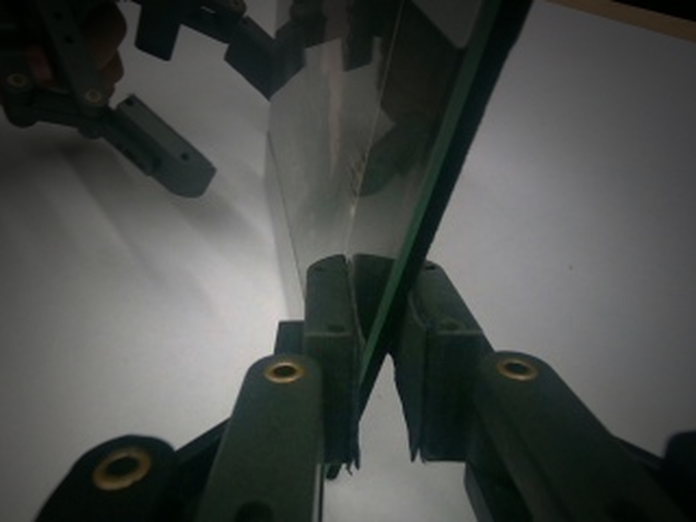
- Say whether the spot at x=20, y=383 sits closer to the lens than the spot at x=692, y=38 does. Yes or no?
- yes
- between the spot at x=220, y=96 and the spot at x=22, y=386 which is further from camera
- the spot at x=220, y=96
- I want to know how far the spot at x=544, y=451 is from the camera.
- 5.5 cm
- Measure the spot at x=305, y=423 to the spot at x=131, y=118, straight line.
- 16.0 cm
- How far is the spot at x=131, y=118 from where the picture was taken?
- 17.7 cm
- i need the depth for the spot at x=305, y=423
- 5.9 cm
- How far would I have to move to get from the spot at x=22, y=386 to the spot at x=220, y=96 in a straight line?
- 21.3 cm
